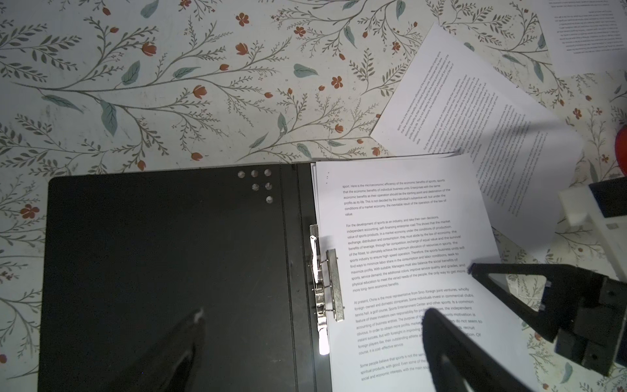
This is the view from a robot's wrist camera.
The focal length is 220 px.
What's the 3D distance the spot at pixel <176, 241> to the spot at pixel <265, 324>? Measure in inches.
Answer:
5.0 in or so.
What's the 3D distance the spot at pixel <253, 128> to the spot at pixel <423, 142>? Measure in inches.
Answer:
8.9 in or so.
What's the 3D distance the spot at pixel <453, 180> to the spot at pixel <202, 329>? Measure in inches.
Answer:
12.7 in or so.
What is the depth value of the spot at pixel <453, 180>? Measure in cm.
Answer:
29.9 cm or so.
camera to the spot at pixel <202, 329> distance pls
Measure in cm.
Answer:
Maybe 9.4 cm.
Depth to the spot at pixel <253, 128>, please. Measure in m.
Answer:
0.267 m from the camera.
